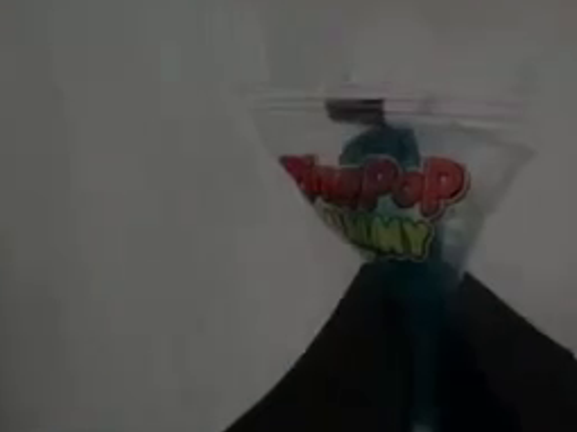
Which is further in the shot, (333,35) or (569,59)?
(333,35)

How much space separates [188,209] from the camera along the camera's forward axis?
0.219 metres

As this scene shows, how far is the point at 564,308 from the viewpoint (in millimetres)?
181

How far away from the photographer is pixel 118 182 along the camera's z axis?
228 mm

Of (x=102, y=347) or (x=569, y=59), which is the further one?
(x=102, y=347)

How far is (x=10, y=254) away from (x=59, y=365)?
0.128 ft

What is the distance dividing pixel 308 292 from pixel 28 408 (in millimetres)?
91

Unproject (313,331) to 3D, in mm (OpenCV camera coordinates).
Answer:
(7, 31, 201)

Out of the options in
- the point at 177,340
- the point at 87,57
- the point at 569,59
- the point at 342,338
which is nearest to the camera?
the point at 342,338

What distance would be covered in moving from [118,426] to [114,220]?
2.32 inches

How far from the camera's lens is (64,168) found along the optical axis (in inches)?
9.24

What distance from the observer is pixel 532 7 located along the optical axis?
0.196 m

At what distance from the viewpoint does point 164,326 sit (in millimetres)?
215

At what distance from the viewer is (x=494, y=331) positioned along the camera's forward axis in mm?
81

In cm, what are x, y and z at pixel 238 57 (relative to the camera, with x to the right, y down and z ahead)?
(-1.5, -4.8, 22.2)

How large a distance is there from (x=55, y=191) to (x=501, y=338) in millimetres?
183

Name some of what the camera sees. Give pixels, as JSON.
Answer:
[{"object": "clear-wrapped lollipop", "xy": [383, 179]}]

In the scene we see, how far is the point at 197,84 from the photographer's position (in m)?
0.225
